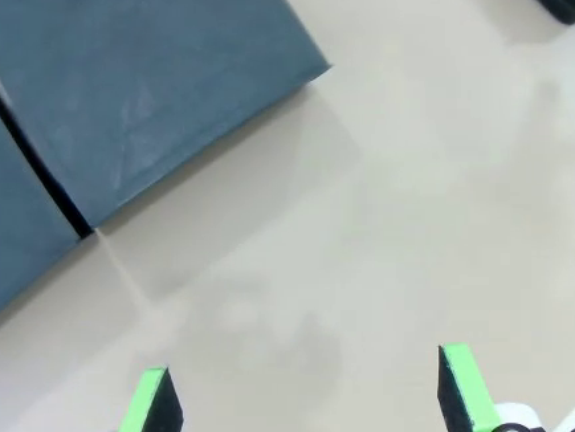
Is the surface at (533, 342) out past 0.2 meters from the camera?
Yes.

